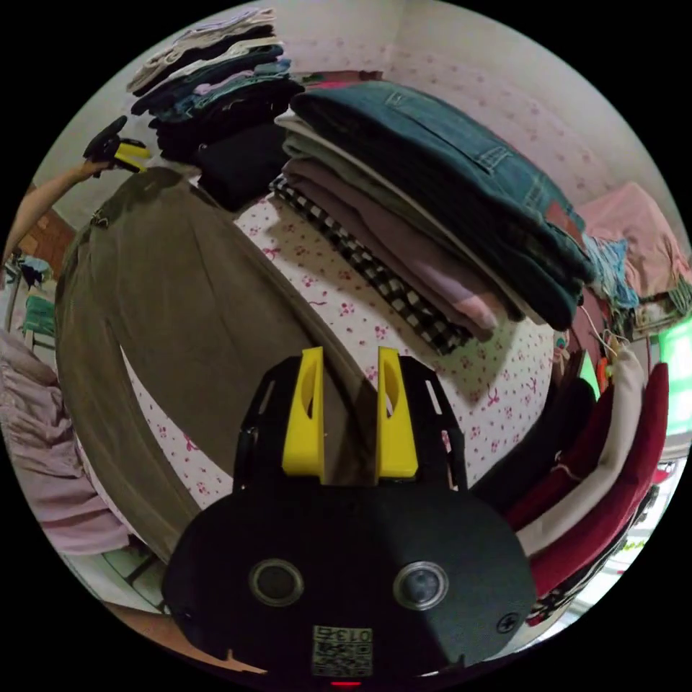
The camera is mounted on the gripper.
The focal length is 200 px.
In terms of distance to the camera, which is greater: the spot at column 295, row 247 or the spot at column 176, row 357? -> spot at column 295, row 247
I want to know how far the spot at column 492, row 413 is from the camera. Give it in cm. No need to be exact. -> 23
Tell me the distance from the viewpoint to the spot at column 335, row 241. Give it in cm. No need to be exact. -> 23
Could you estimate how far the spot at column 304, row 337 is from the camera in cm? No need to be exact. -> 21
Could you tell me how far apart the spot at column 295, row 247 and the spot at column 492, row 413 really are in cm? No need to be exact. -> 35
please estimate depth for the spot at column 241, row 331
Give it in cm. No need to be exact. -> 20
